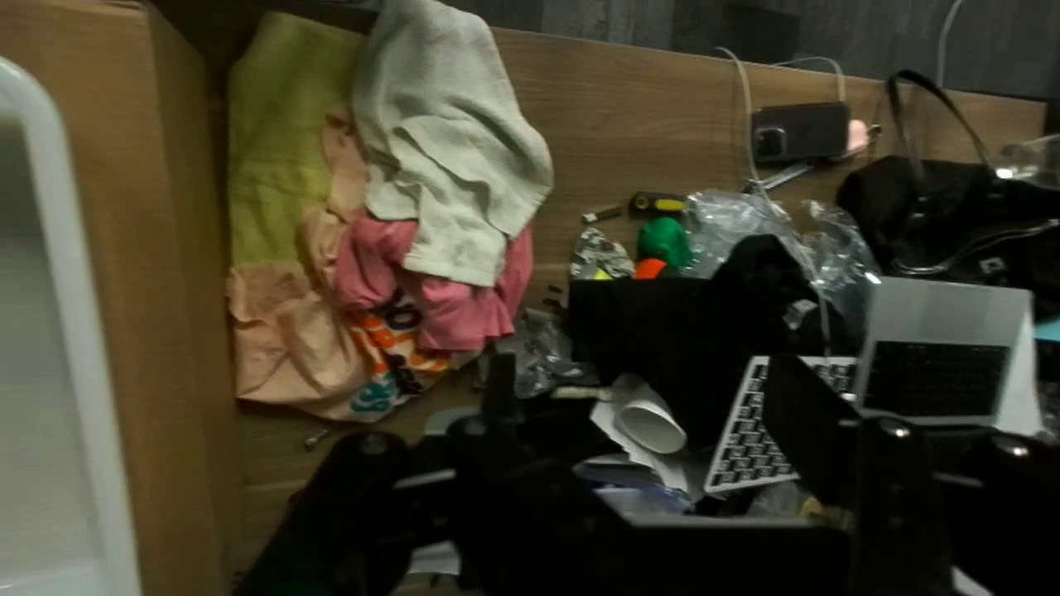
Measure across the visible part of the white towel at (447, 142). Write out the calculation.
True size: about 20.2 cm
Edges: (369, 153), (535, 130)
Size in the image = sqrt((535 - 369)^2 + (153 - 130)^2) = 168 px
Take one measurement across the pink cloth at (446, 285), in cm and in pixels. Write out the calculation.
True size: about 22.9 cm
Edges: (336, 277), (524, 291)
Size in the image = sqrt((524 - 336)^2 + (291 - 277)^2) = 189 px
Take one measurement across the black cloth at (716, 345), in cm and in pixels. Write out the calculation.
True size: about 29.3 cm
Edges: (600, 374), (818, 320)
Size in the image = sqrt((818 - 600)^2 + (374 - 320)^2) = 225 px
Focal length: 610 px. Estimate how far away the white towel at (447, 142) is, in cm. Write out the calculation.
Distance = focal length * true size / size in the image = 610 * 20.2 / 168 = 73.3 cm
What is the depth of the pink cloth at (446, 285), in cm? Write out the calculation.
Distance = focal length * true size / size in the image = 610 * 22.9 / 189 = 73.9 cm
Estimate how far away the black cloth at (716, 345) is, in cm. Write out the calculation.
Distance = focal length * true size / size in the image = 610 * 29.3 / 225 = 79.4 cm
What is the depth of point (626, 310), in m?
0.747
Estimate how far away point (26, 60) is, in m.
0.368
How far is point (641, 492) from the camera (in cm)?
87.5
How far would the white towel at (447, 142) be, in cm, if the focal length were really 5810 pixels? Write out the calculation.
Distance = focal length * true size / size in the image = 5810 * 20.2 / 168 = 698.6 cm
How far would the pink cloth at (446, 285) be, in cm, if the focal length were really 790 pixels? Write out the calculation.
Distance = focal length * true size / size in the image = 790 * 22.9 / 189 = 95.7 cm
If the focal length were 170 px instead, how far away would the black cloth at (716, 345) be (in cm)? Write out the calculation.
Distance = focal length * true size / size in the image = 170 * 29.3 / 225 = 22.1 cm
